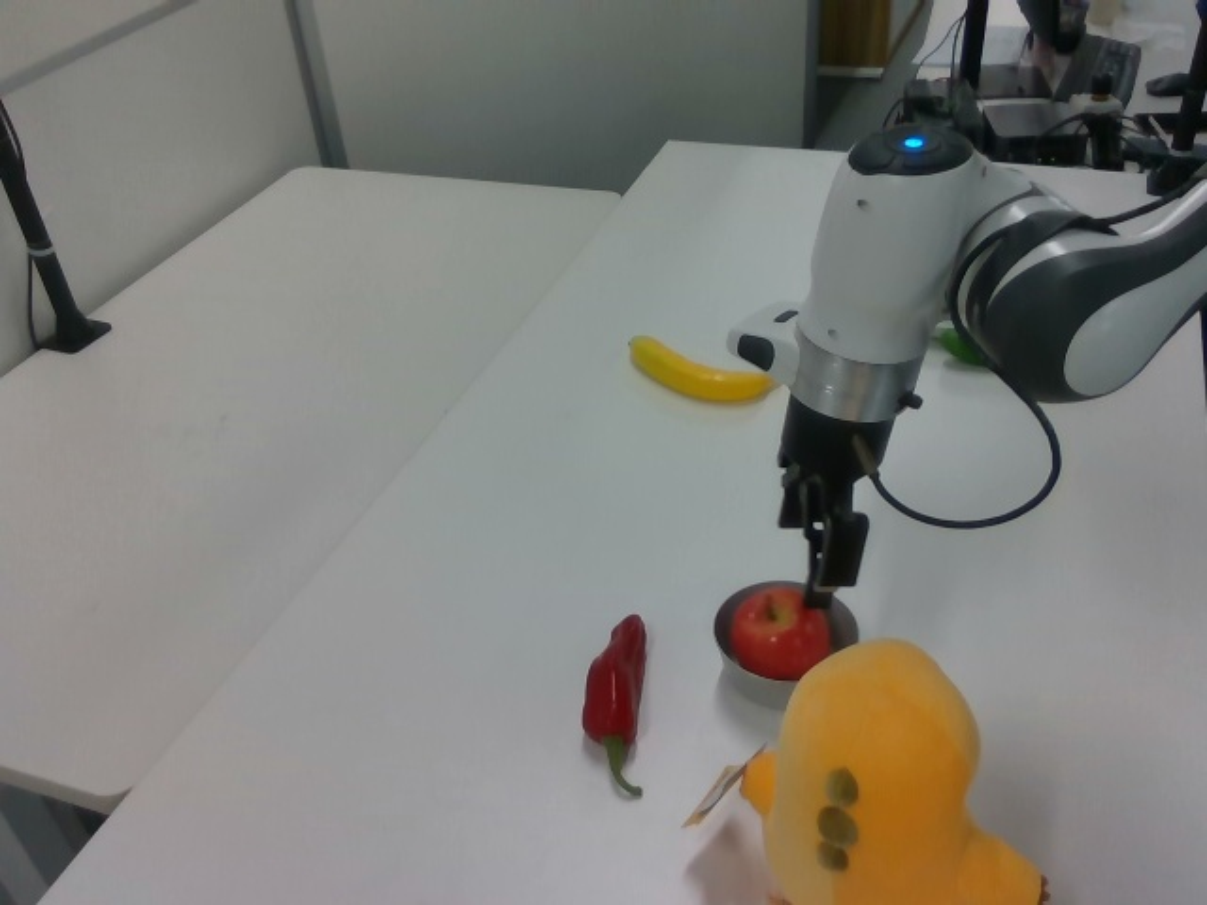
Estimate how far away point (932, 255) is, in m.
0.688
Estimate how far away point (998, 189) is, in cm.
70.7
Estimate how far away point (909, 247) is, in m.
0.682
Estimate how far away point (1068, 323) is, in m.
0.648
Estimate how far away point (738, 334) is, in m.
0.800
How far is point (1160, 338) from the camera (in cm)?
66.6
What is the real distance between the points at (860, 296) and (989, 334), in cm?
8.0
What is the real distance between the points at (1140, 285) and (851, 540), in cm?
24.9
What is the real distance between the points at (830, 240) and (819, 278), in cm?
2.8
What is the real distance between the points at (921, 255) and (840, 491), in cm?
18.9
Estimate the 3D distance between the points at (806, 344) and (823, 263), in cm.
5.9
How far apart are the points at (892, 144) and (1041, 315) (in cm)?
13.5
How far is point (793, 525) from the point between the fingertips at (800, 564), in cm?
4.4
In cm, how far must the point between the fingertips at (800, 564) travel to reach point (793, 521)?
4.4
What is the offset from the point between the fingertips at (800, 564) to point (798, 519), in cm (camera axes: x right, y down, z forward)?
0.4, -3.4, 2.9
